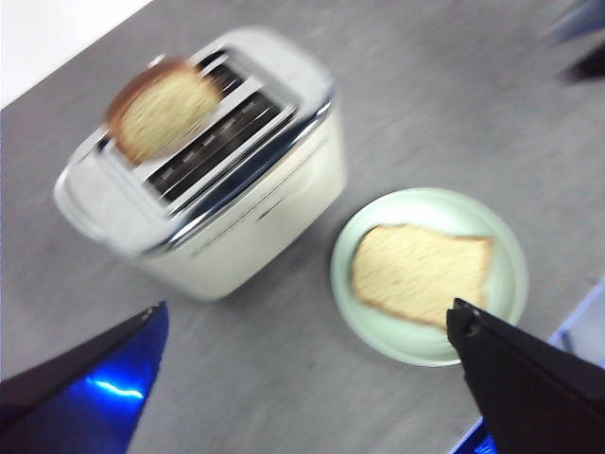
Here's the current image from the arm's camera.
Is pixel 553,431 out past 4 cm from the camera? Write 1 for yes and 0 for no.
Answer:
1
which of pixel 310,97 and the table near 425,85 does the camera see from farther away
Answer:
the table near 425,85
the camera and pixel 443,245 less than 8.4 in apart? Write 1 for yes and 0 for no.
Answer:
0
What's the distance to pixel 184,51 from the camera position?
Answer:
67.4 cm
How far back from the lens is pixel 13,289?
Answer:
56.4 cm
